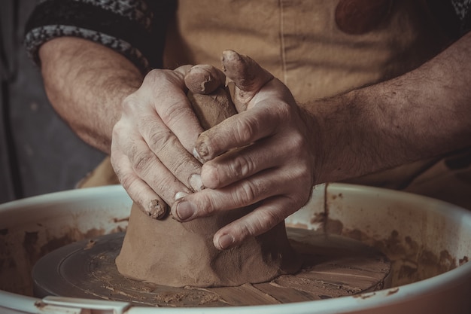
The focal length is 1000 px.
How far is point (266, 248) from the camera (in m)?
0.856
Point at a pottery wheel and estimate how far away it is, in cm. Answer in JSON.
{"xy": [306, 285], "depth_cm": 83.8}
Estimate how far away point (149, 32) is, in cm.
122.6
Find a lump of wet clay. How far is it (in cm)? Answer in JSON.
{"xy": [195, 236], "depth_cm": 83.2}
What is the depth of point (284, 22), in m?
1.114
